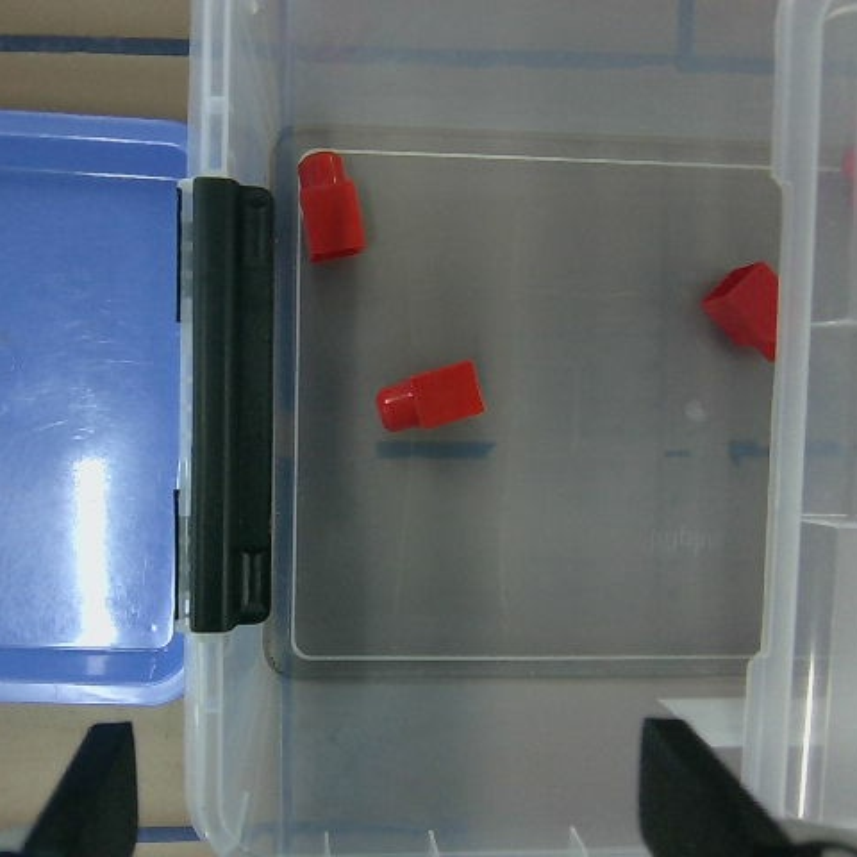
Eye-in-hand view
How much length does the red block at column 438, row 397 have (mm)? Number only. 56
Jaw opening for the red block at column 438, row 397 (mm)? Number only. 31
